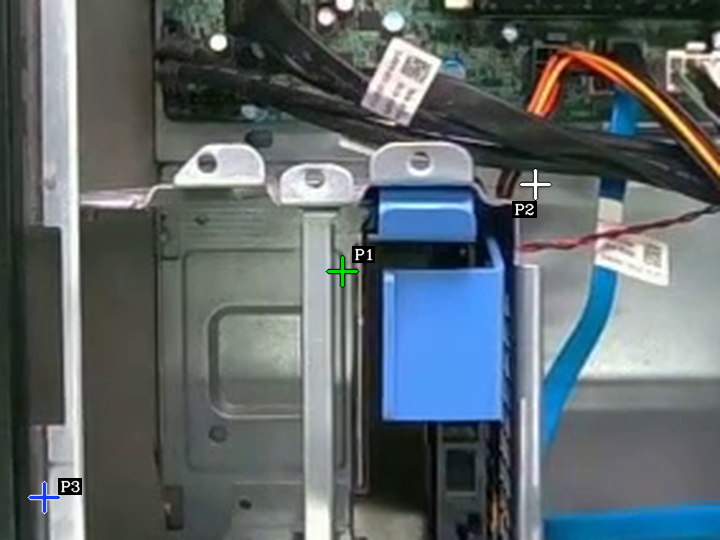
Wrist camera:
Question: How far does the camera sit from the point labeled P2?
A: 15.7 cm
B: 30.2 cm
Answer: B

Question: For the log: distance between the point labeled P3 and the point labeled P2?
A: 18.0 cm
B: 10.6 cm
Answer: A

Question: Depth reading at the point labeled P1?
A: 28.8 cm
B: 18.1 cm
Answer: B

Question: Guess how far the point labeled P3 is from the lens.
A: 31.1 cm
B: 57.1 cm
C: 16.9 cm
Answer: C

